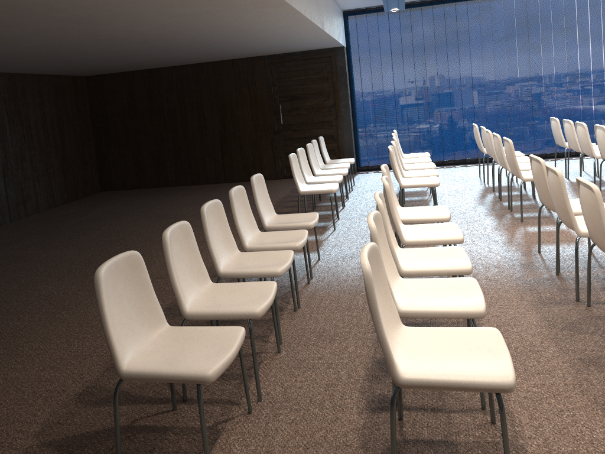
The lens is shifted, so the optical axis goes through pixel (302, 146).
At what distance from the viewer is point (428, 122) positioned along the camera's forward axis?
32.5ft

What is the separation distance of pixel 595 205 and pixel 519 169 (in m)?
2.65

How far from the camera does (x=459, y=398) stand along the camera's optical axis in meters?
2.55

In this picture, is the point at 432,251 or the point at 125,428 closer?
the point at 125,428

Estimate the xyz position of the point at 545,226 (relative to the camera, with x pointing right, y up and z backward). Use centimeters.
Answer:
(250, -81, -533)

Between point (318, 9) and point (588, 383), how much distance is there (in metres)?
5.39

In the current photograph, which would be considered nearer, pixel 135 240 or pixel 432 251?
pixel 432 251

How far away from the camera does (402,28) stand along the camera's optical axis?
9.77m

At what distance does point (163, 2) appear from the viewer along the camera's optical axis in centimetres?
439

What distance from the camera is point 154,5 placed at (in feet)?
14.7

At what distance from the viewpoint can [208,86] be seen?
10.4 metres

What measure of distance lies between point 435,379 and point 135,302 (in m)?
1.41

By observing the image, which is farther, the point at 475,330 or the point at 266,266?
the point at 266,266

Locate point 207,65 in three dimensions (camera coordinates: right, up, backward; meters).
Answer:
(-1.89, 1.62, -10.33)

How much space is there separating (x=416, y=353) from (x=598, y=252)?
3.07m

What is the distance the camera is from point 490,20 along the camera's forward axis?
9.51 metres

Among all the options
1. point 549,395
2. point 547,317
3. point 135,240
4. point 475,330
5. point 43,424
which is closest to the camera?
point 475,330

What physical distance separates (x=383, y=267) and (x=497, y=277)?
2178 millimetres

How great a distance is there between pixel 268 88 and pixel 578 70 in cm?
571

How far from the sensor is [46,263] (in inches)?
227

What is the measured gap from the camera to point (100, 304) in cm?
219

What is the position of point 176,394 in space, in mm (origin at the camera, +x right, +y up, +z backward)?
(-690, -1354, -2833)

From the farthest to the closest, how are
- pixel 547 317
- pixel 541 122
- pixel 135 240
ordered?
pixel 541 122, pixel 135 240, pixel 547 317
